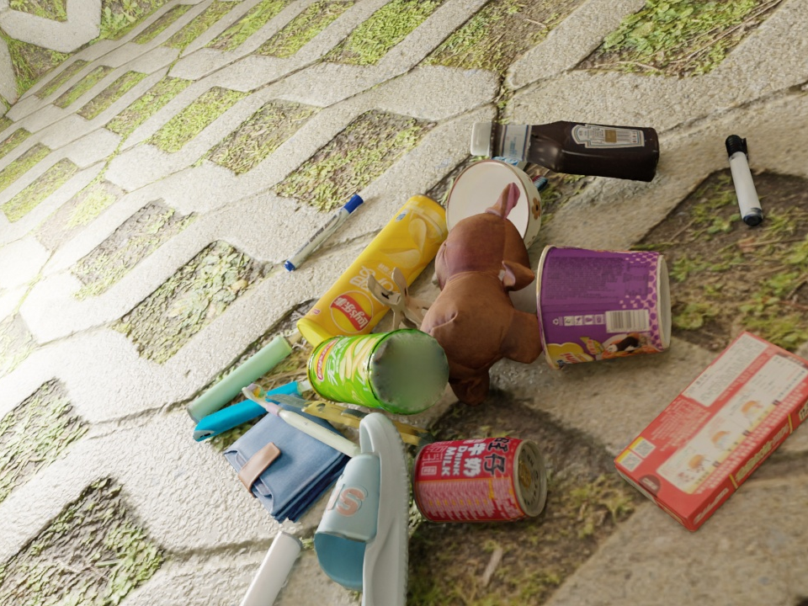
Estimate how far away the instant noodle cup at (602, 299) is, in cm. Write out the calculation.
Edge pixels: (535, 306), (671, 306)
True span parallel to the image plane ≈ 11.8 cm
Apparent span = 671 - 535 = 136 px
Focal length ≈ 770 px
Depth = focal length * true span / apparent span = 770 * 11.8 / 136 = 66.8 cm
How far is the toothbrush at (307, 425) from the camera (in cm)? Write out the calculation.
Edge pixels: (244, 387), (357, 455)
True span parallel to the image plane ≈ 13.3 cm
Apparent span = sqrt((357 - 244)^2 + (455 - 387)^2) = 132 px
Depth = focal length * true span / apparent span = 770 * 13.3 / 132 = 77.6 cm
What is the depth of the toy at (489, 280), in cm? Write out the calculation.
Edge pixels: (512, 183), (469, 404)
True span parallel to the image plane ≈ 21.6 cm
Apparent span = sqrt((512 - 469)^2 + (404 - 183)^2) = 225 px
Depth = focal length * true span / apparent span = 770 * 21.6 / 225 = 73.9 cm
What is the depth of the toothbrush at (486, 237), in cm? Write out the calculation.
Edge pixels: (511, 182), (511, 291)
True span parallel to the image plane ≈ 12.5 cm
Apparent span = 291 - 182 = 109 px
Depth = focal length * true span / apparent span = 770 * 12.5 / 109 = 88.3 cm
